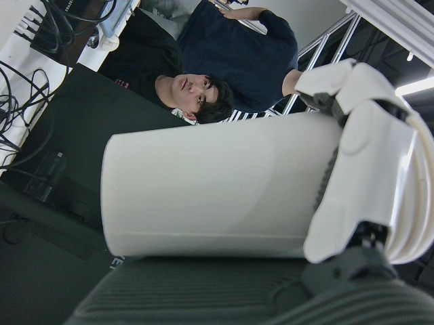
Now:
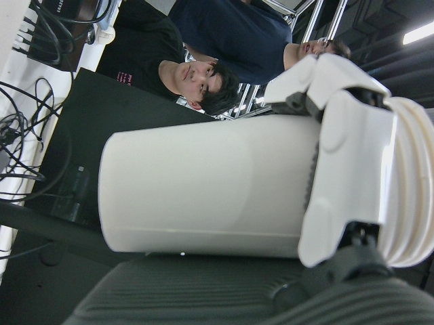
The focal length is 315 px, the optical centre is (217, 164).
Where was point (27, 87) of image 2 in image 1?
[25, 74]
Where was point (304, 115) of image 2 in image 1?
moved
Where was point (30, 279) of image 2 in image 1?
out of view
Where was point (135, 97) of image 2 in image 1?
[122, 97]
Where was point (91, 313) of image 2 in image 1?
on the gripper
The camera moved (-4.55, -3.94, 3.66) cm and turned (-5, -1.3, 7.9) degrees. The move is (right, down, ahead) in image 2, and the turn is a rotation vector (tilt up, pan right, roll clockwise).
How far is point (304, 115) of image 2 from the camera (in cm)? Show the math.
Same point in image 1: it moved, so can't triangulate
Depth by eye: about 11.7 cm
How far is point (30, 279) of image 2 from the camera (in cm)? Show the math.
Same point in image 1: out of view, so can't triangulate
Depth by eye: about 58.2 cm
